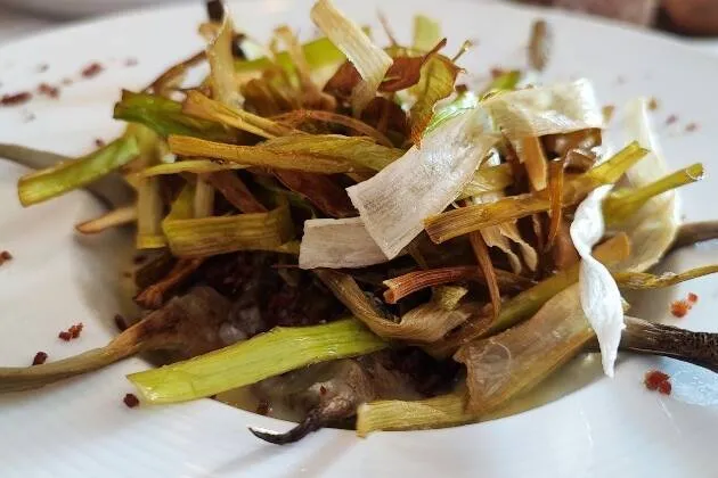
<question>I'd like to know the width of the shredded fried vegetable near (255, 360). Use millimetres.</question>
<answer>9</answer>
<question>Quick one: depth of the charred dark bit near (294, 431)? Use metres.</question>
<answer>0.27</answer>
